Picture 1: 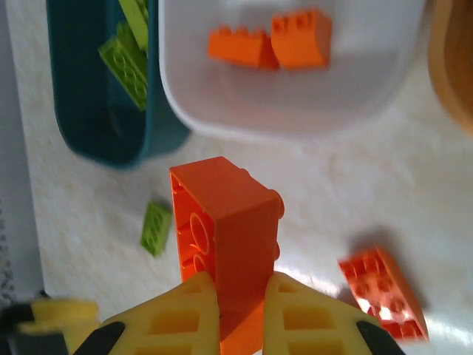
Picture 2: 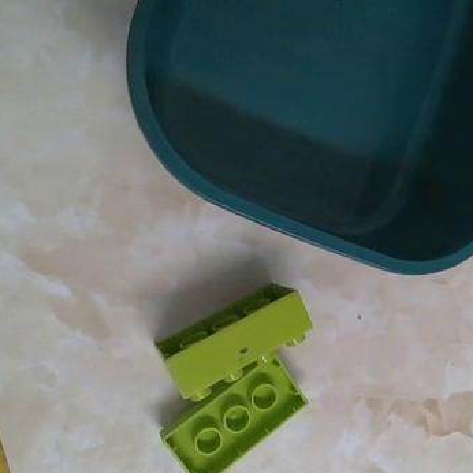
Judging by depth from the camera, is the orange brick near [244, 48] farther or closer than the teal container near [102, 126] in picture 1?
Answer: Closer
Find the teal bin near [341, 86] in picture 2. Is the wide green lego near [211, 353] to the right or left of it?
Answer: Left
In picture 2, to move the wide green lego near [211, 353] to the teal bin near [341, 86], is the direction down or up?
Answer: Up
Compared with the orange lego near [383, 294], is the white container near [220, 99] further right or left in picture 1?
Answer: Left
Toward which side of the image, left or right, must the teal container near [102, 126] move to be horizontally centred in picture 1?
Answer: Right
